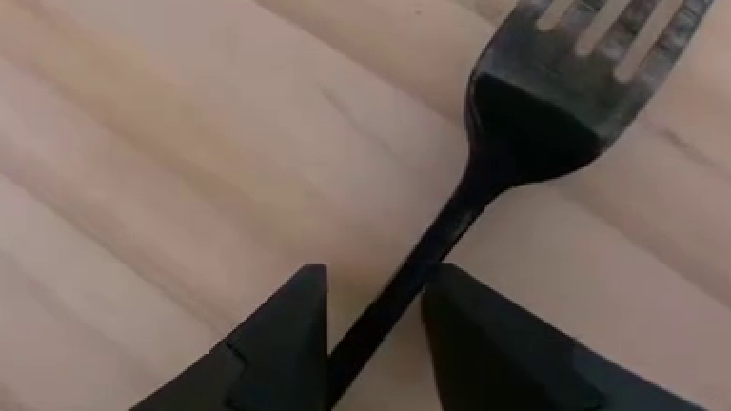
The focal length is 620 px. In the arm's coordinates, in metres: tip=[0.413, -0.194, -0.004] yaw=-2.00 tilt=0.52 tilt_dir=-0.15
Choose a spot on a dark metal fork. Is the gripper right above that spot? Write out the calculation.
Dark metal fork: at (541, 96)
Spot straight below the gripper: (386, 287)
Error right in the picture ≈ 0.023 m
Error up in the picture ≈ 0.028 m
Picture right, in the arm's axes = (cos(yaw), sin(yaw)) = (cos(-2.00), sin(-2.00)) = (-0.416, -0.909)
Picture up, in the arm's axes = (-sin(yaw), cos(yaw)) = (0.909, -0.416)
Move = error right × picture right + error up × picture up = 0.023 × (-0.416, -0.909) + 0.028 × (0.909, -0.416) = (0.016, -0.033) m
Target = tip + move = (0.413, -0.194) + (0.016, -0.033) = (0.429, -0.227) m
Distance to move = √(0.016² + (-0.033)²) = 0.037 m
Lined up (within 0.02 m)? 0.037 ≥ 0.02, so no
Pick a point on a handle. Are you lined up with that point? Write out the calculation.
Handle: at (370, 335)
Spot straight below the gripper: (386, 287)
Error right in the picture ≈ -0.003 m
Error up in the picture ≈ -0.008 m
Picture right, in the arm's axes = (cos(yaw), sin(yaw)) = (cos(-2.00), sin(-2.00)) = (-0.416, -0.909)
Picture up, in the arm's axes = (-sin(yaw), cos(yaw)) = (0.909, -0.416)
Move = error right × picture right + error up × picture up = -0.003 × (-0.416, -0.909) + (-0.008) × (0.909, -0.416) = (-0.006, 0.006) m
Target = tip + move = (0.413, -0.194) + (-0.006, 0.006) = (0.407, -0.188) m
Distance to move = √((-0.006)² + 0.006²) = 0.008 m
Lined up (within 0.02 m)? 0.008 < 0.02, so yes
